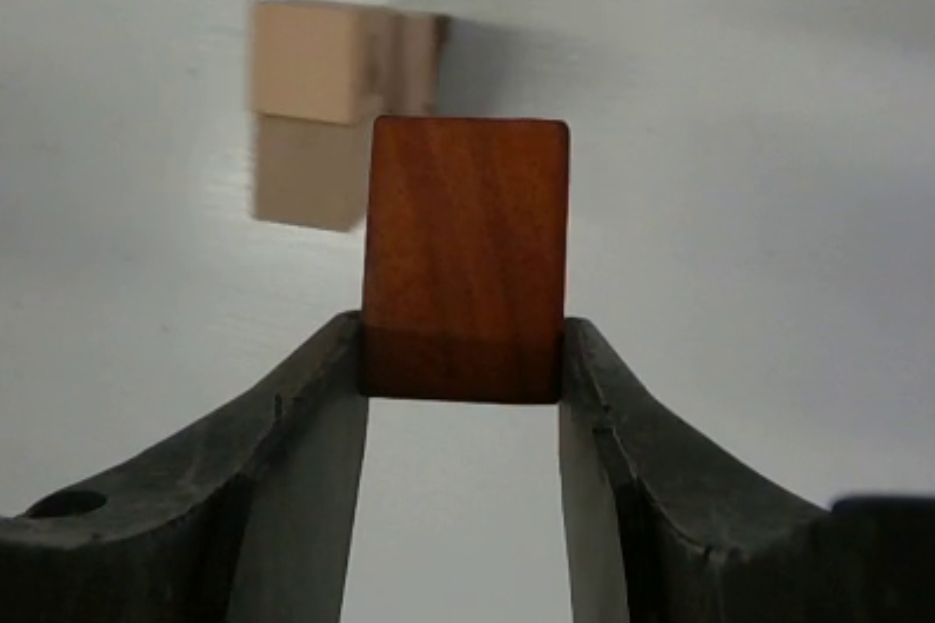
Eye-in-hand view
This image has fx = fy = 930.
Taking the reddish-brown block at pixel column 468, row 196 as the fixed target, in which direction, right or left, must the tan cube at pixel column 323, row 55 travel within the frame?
Right
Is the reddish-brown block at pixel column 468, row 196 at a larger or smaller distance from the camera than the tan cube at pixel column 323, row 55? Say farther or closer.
Closer
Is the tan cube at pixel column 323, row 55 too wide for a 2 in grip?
No
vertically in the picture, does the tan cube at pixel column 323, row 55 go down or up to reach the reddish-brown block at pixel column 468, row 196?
Down
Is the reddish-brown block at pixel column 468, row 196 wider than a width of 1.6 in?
No
